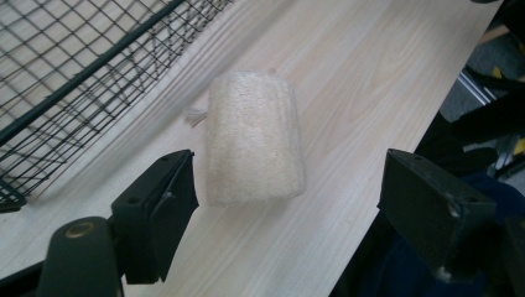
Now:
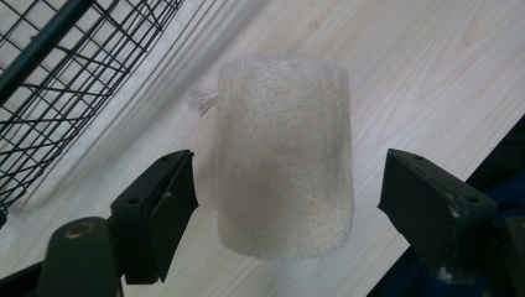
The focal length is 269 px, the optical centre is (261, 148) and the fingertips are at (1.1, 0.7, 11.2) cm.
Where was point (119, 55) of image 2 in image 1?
[136, 81]
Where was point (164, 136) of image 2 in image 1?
[162, 143]
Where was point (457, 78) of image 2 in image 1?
[373, 108]
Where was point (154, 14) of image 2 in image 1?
[162, 58]
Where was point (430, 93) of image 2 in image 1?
[356, 117]
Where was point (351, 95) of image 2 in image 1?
[300, 117]
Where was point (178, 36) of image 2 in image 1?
[179, 74]
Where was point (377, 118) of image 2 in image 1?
[321, 133]
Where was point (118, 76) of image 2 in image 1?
[135, 93]
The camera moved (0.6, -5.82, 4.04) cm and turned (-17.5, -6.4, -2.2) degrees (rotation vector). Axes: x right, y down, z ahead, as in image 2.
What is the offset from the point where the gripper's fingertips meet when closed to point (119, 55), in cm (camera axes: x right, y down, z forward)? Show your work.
In image 1: (136, 81)
Lens distortion: small
Without the rotation = (136, 81) rotated by (17.5, 6.4, 2.2) degrees = (161, -16)
Shift in y = -16 - 55 = -71 px
Pixels from centre = -16 - 148 = -164 px
Depth = (focal length * move down - pixels from centre * move ahead) / shift = (269 * (-5.82) - (-164) * 4.04) / (-71) = (-1565.58 - (-662.56)) / (-71) = -903.02 / (-71) = 12.7 cm
Right of the camera = (x - centre x) * depth / focal length = (119 - 261) * 12.7 / 269 = -6.7 cm
Down from the camera = (y - centre y) * depth / focal length = (55 - 148) * 12.7 / 269 = -4.4 cm
Offset = (right, down, depth) - fingertips = (-6.7, -4.4, 12.7) - (1.1, 0.7, 11.2) = (-7.8, -5.1, 1.5) cm
Would closing now pinch that exact spot? no
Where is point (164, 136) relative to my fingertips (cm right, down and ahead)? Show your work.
In image 1: (162, 143)
Lens distortion: small
Without the rotation = (162, 143) rotated by (17.5, 6.4, 2.2) degrees = (193, 56)
Shift in y = 56 - 136 = -80 px
Pixels from centre = 56 - 148 = -92 px
Depth = (focal length * move down - pixels from centre * move ahead) / shift = (269 * (-5.82) - (-92) * 4.04) / (-80) = (-1565.58 - (-371.68)) / (-80) = -1193.9 / (-80) = 14.9 cm
Right of the camera = (x - centre x) * depth / focal length = (164 - 261) * 14.9 / 269 = -5.4 cm
Down from the camera = (y - centre y) * depth / focal length = (136 - 148) * 14.9 / 269 = -0.7 cm
Offset = (right, down, depth) - fingertips = (-5.4, -0.7, 14.9) - (1.1, 0.7, 11.2) = (-6.5, -1.4, 3.7) cm
Would closing now pinch that exact spot? no
